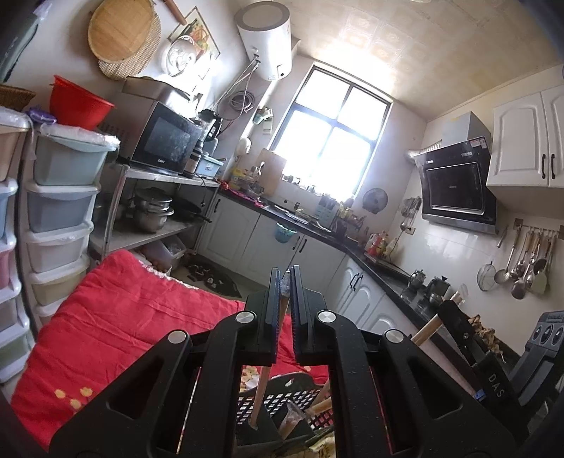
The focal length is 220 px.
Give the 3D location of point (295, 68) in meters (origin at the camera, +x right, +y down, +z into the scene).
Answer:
(0.177, -1.966, 2.220)

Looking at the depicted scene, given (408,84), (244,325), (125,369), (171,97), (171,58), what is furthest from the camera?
(408,84)

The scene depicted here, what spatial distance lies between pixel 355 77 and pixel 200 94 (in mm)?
1990

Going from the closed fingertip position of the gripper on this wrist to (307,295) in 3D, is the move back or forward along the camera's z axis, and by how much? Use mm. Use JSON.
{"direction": "back", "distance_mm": 33}

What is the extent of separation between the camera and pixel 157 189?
1.24m

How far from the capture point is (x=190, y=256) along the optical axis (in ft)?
5.82

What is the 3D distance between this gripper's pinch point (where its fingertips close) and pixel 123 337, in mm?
368

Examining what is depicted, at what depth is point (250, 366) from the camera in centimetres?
38.1

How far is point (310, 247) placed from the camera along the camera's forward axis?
1.87m

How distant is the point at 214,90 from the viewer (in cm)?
154.7

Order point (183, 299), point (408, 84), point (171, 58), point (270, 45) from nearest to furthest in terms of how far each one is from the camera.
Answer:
point (183, 299) < point (171, 58) < point (270, 45) < point (408, 84)

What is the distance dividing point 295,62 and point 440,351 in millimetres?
3049

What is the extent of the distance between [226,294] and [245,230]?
57.2 centimetres

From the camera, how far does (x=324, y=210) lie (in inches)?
92.80

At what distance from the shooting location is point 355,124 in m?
2.39

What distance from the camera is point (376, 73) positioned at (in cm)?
193.1

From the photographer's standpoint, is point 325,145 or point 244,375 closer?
point 244,375

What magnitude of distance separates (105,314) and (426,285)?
1860 mm

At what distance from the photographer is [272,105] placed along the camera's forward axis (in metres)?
2.27

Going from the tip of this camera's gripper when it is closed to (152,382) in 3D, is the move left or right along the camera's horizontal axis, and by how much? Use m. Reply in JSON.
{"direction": "left", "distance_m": 0.042}

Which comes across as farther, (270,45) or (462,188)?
(270,45)

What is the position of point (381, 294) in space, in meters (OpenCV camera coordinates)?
(0.556, 0.387, 1.071)

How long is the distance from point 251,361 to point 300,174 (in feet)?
8.11

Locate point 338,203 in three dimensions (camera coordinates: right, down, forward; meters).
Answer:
(0.637, -0.234, 2.355)

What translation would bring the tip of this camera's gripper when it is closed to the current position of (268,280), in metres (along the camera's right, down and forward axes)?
(-0.119, 0.471, 1.814)

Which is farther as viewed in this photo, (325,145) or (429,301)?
(325,145)

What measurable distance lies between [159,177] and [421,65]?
7.940 feet
